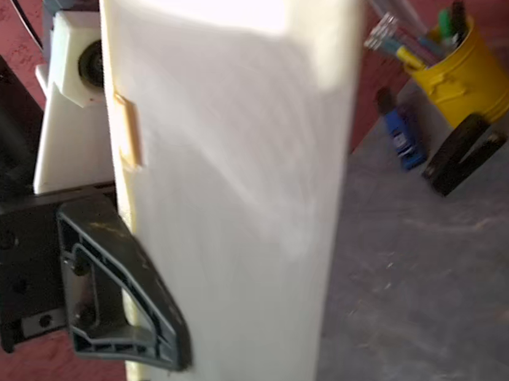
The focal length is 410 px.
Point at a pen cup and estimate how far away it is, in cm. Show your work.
Pixel: (468, 84)
Endpoints: (447, 55), (497, 120)
Apparent span = √((497 − 447)² + (120 − 55)²) = 82 px
True span ≈ 11.2 cm
Depth = focal length × true span ÷ apparent span = 410 × 11.2 ÷ 82 = 56.0 cm
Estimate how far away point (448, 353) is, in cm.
41.4
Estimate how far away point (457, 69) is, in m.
0.526
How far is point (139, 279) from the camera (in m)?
0.143
